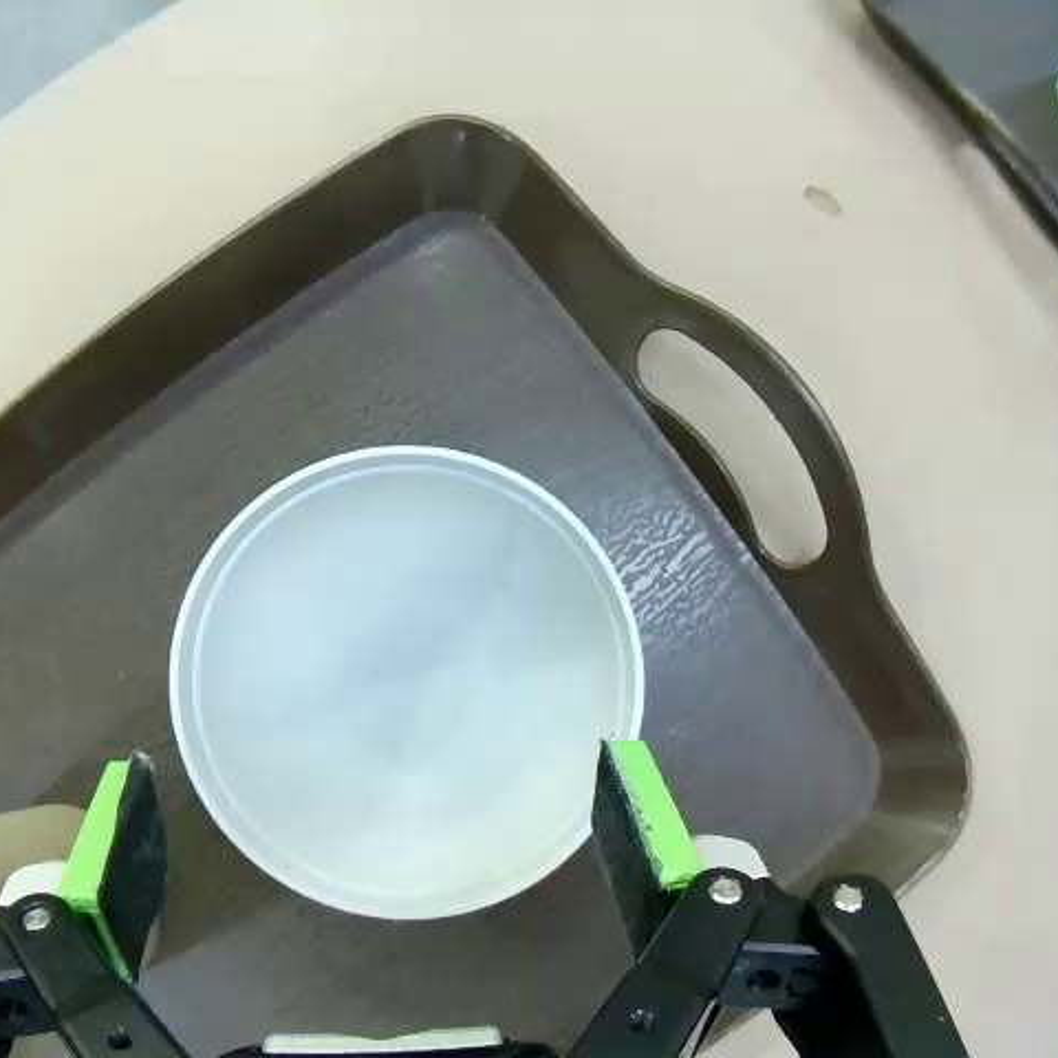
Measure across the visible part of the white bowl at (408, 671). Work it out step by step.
Real size ≈ 11.3 cm
Edge pixels: (294, 889), (511, 472)
Apparent size = √((511 − 294)² + (889 − 472)²) = 470 px
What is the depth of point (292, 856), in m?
0.184
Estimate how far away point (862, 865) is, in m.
0.213
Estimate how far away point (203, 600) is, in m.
0.192
